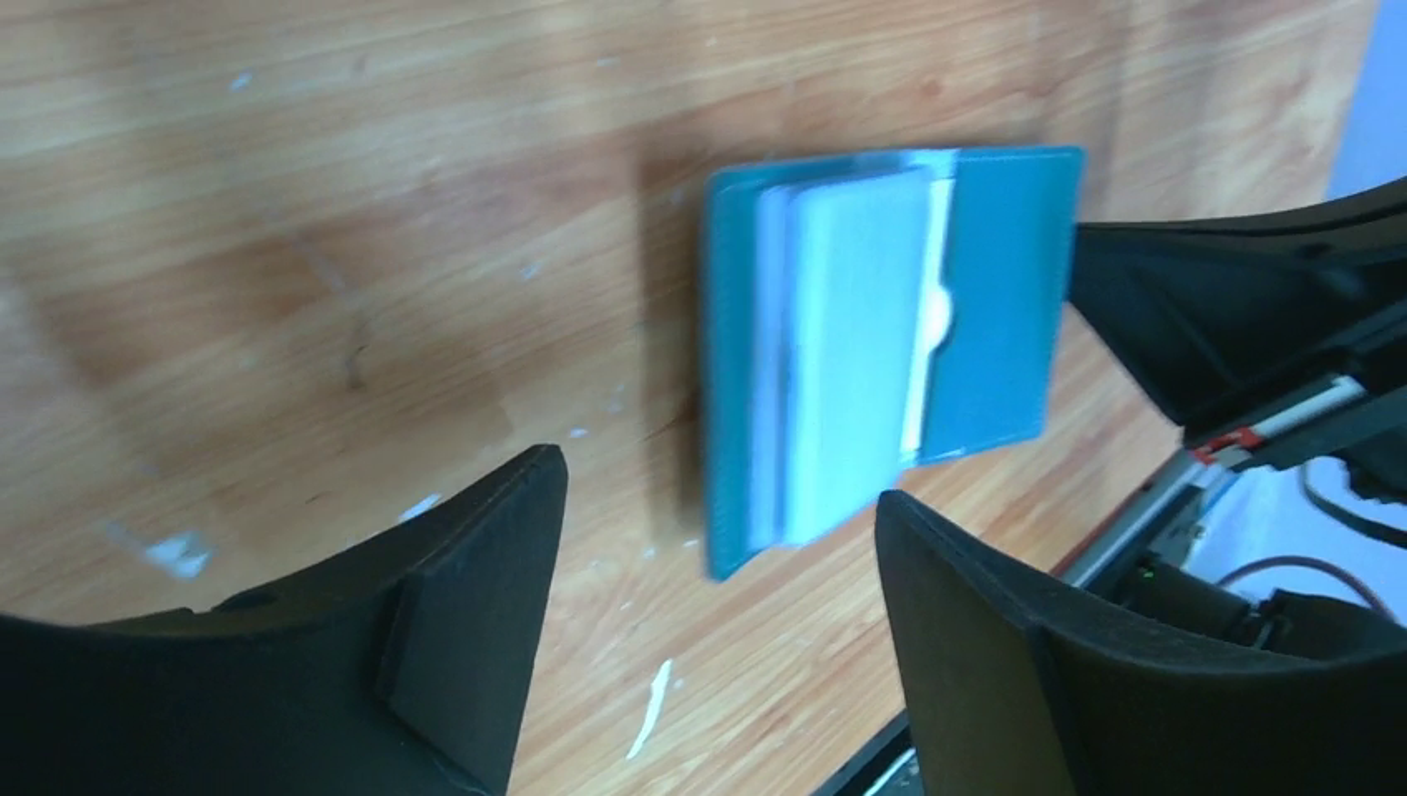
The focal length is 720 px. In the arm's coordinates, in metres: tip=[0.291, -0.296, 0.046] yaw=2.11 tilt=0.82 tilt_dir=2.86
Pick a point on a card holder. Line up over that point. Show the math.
Card holder: at (878, 330)
Where the gripper would land: (620, 437)
Gap right in the image ~ 0.070 m
Gap up in the image ~ 0.022 m
Image right, in the arm's axes = (cos(yaw), sin(yaw)) = (cos(2.11), sin(2.11)) = (-0.513, 0.858)
Image up, in the arm's axes = (-sin(yaw), cos(yaw)) = (-0.858, -0.513)
Move = gap right * image right + gap up * image up = 0.070 * (-0.513, 0.858) + 0.022 * (-0.858, -0.513) = (-0.055, 0.049) m
Goal = tip + move = (0.291, -0.296) + (-0.055, 0.049) = (0.236, -0.247) m
Distance to move = sqrt((-0.055)**2 + 0.049**2) = 0.074 m
Lined up before the move (within 0.02 m)? 0.074 >= 0.02, so no
